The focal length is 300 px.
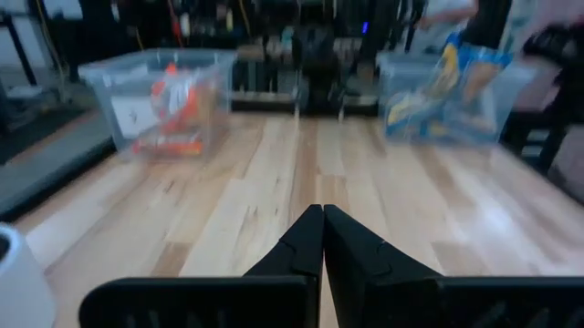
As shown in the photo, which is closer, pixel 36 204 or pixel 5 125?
pixel 36 204

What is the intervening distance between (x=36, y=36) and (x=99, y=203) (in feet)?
16.520

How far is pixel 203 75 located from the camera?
1.497 ft

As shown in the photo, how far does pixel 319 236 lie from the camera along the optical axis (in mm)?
78

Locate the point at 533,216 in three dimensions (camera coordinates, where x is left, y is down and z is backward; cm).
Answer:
(-32.4, 6.8, -39.7)

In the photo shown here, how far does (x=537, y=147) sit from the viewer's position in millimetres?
756

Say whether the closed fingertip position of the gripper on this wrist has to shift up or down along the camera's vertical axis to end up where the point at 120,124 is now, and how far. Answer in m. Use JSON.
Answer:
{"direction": "up", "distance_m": 0.085}

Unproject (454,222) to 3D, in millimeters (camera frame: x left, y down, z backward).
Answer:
(-208, 73, -381)

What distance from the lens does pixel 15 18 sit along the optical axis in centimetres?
374.4

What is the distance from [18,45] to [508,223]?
5436 mm

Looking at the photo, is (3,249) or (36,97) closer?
(3,249)

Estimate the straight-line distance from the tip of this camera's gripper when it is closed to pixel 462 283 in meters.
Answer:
0.076

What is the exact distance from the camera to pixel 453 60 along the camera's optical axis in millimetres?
515

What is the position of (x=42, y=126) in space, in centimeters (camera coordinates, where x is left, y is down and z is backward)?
(283.6, -45.5, -327.6)

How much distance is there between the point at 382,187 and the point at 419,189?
55 mm

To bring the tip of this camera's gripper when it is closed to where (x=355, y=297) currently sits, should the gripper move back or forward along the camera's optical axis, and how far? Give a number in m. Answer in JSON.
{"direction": "back", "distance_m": 0.042}

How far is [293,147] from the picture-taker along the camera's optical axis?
1.937ft

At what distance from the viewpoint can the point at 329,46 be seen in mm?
555

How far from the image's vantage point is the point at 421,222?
380 millimetres

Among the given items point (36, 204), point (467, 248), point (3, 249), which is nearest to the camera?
point (3, 249)

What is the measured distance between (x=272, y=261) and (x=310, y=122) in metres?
0.677

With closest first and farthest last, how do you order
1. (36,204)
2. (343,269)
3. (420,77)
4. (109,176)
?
(343,269), (36,204), (109,176), (420,77)

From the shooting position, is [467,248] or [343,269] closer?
[343,269]

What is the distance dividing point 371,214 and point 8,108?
452.7 centimetres

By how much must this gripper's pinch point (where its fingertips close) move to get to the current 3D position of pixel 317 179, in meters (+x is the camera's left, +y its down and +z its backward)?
(-0.025, 0.002, -0.365)

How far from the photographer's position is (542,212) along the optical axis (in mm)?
404

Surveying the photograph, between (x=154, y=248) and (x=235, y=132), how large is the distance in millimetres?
369
